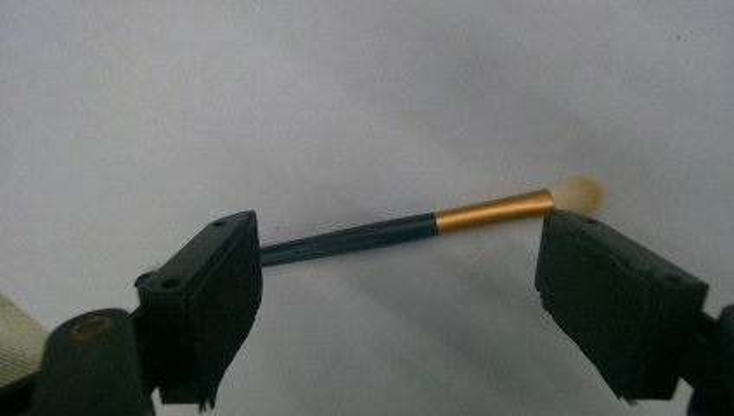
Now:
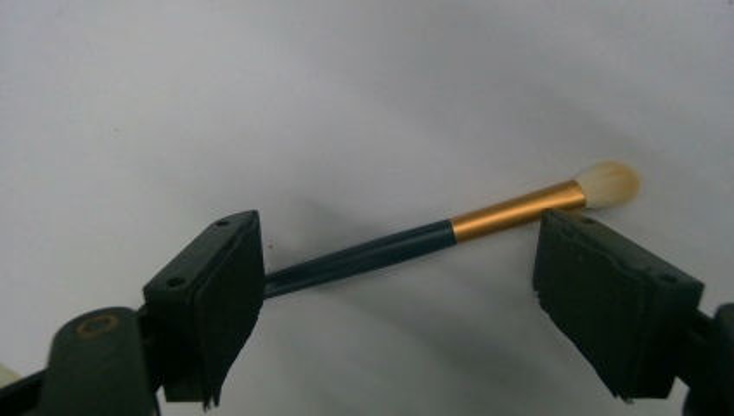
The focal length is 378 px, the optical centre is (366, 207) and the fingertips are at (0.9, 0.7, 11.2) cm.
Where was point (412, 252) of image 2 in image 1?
[400, 237]
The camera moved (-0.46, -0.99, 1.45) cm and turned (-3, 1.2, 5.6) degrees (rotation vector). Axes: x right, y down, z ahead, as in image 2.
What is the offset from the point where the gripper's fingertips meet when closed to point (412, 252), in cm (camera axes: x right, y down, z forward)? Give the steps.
In image 1: (400, 237)
Lens distortion: small
With the camera's turn undone = (400, 237) rotated by (3, -1.2, -5.6) degrees = (394, 214)
Parallax in y = 214 - 252 = -38 px
Pixels from centre = 214 - 207 = 7 px
Depth = (focal length * move down - pixels from centre * move ahead) / parallax = (378 * (-0.99) - 7 * 1.45) / (-38) = (-374.22 - 10.15) / (-38) = -384.37 / (-38) = 10.1 cm
Right of the camera = (x - centre x) * depth / focal length = (412 - 366) * 10.1 / 378 = 1.2 cm
Down from the camera = (y - centre y) * depth / focal length = (252 - 207) * 10.1 / 378 = 1.2 cm
From the fingertips = (right, down, depth) - fingertips = (1.2, 1.2, 10.1) - (0.9, 0.7, 11.2) = (0.3, 0.5, -1.1) cm
Between the fingers? yes
